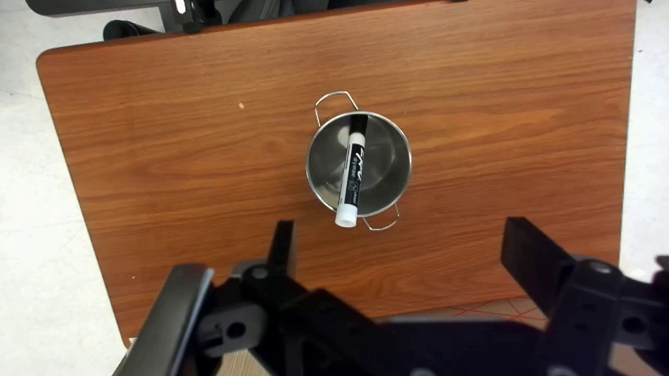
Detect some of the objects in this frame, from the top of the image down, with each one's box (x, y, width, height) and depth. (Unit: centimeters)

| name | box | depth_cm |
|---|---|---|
| silver metal pot | [306, 91, 106, 140] | 40.4 |
| black and white marker | [335, 114, 33, 114] | 32.0 |

